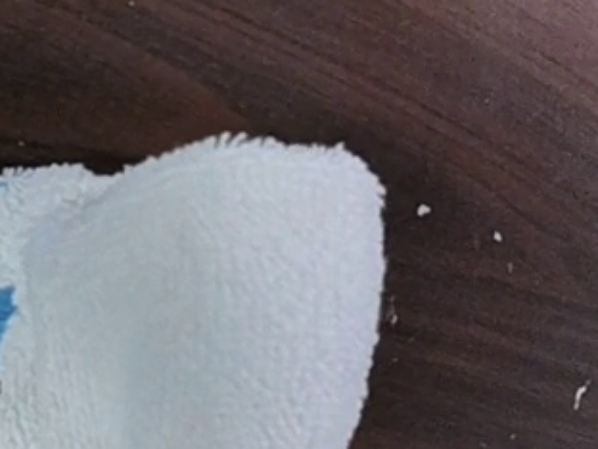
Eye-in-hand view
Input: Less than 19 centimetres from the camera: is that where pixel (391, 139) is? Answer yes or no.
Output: yes
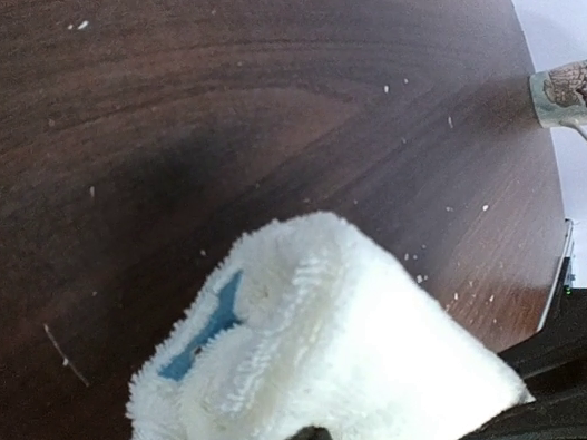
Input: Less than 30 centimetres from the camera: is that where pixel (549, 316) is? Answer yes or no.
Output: no
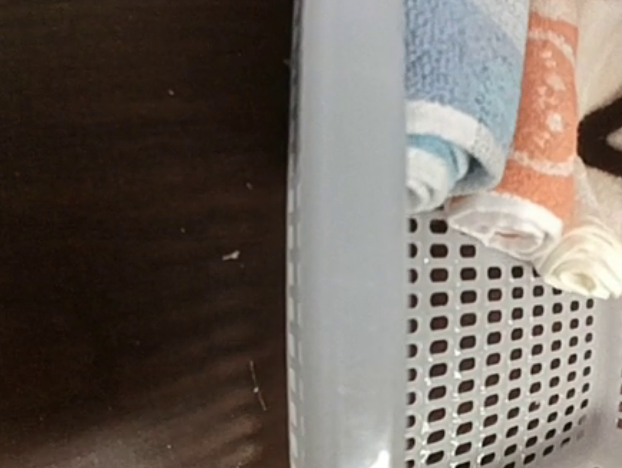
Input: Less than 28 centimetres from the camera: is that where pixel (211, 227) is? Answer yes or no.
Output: yes
